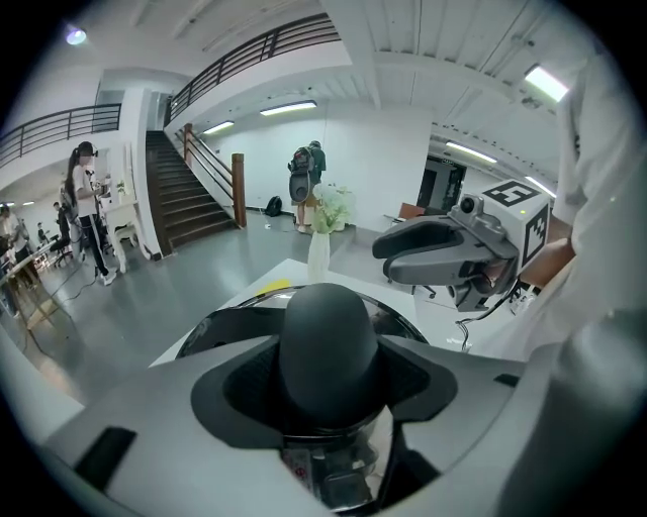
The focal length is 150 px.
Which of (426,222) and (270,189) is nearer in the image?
(426,222)

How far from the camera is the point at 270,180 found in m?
3.352

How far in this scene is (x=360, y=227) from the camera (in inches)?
122.55

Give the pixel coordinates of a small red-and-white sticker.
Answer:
(295, 470)

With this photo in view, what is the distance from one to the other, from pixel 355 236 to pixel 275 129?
3100mm

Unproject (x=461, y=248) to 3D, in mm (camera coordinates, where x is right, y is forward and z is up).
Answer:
(121, 110, 11)

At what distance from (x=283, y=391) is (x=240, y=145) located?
502.5 cm

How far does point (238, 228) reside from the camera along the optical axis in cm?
251.1

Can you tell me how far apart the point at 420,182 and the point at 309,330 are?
324.5 centimetres

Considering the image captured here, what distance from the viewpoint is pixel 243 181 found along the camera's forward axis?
229.5 centimetres

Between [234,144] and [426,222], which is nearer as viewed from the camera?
[426,222]

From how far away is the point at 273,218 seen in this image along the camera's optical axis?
3.216 meters

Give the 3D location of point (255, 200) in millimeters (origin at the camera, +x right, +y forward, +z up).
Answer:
(-1901, 3736, 1628)

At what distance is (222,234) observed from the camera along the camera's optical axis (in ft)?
7.283

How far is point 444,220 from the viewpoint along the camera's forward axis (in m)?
0.157

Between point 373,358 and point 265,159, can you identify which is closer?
point 373,358

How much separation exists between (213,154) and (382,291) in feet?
11.894

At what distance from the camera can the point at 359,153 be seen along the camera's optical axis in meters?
2.532
